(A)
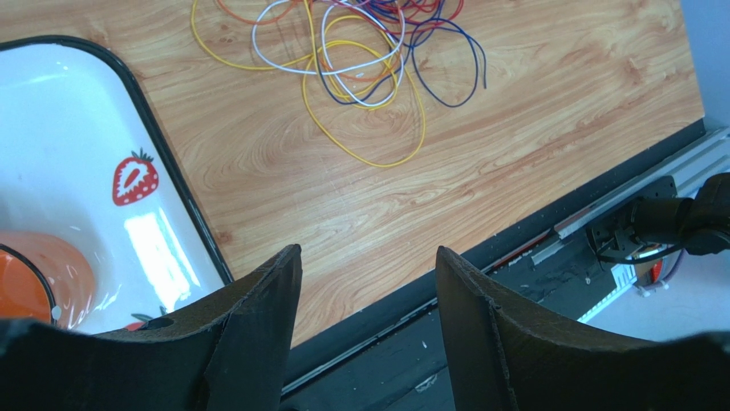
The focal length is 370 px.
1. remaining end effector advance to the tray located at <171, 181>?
4.6 inches
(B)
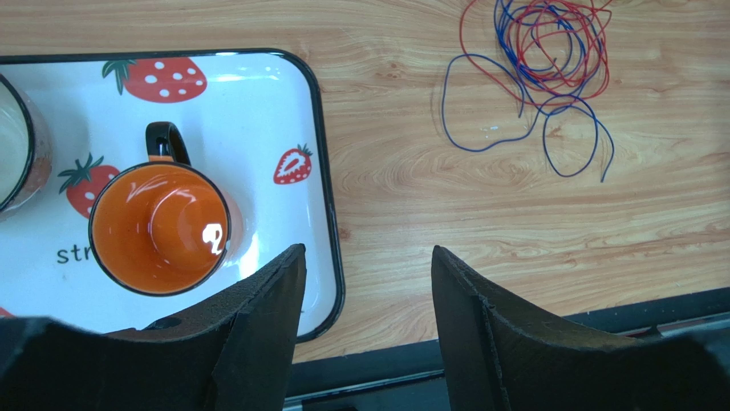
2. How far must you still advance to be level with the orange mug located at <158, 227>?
4.1 inches
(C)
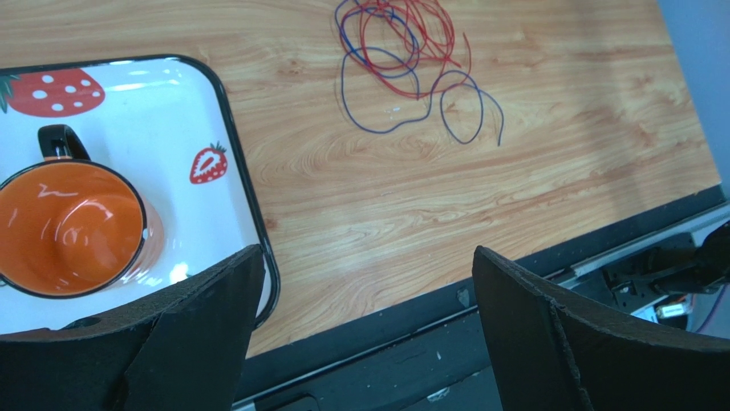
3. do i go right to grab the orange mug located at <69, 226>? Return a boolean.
False
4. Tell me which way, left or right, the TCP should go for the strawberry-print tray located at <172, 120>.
Left
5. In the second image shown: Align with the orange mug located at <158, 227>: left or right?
Left
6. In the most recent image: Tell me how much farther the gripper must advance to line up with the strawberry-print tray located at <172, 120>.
7.9 inches
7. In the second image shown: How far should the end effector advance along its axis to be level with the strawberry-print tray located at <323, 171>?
6.5 inches
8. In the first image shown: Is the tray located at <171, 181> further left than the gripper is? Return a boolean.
True
